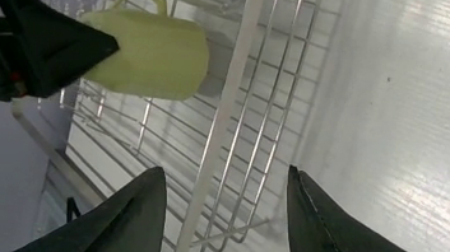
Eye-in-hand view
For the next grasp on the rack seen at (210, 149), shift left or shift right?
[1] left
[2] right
[1]
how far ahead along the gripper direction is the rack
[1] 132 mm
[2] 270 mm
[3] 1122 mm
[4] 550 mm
[1]
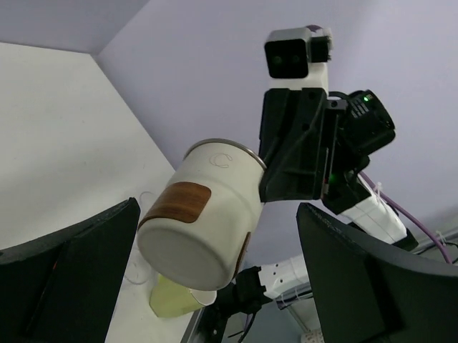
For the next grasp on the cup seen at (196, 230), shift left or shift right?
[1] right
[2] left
[2]
